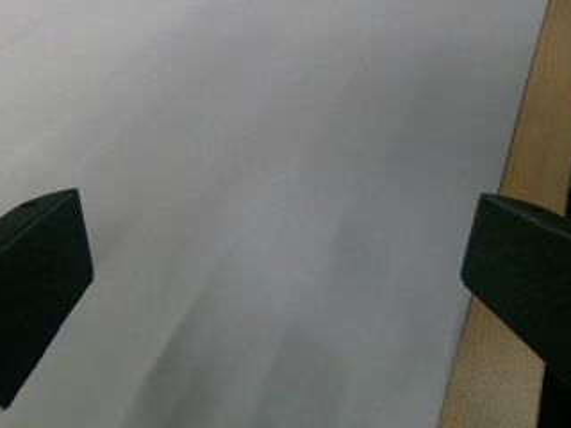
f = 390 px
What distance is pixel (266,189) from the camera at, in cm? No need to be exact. Looks like 17 cm.
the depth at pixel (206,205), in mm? Depth: 162 mm.
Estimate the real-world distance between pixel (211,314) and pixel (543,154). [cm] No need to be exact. Estimated: 18 cm.
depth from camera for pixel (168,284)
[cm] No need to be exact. Estimated at 14 cm.
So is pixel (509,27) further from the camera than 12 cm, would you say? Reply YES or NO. YES
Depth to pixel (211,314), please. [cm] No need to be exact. 13 cm.
